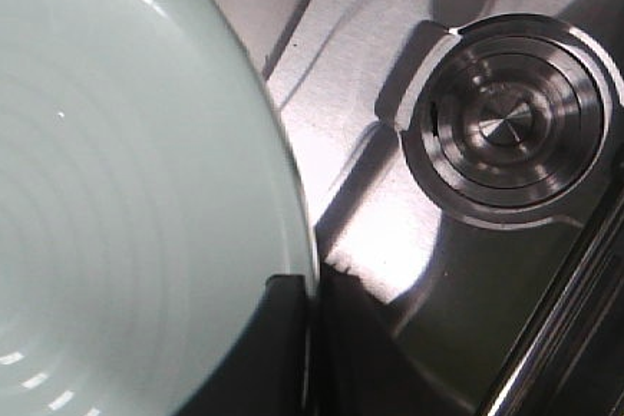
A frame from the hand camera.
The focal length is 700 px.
Q1. If this photo were flipped left to right, which half would the plate @ (79, 200) appear in, right or left?
A1. right

Q2. Pushing it away from the image centre, which direction does the drain go: right or left?
A2. right

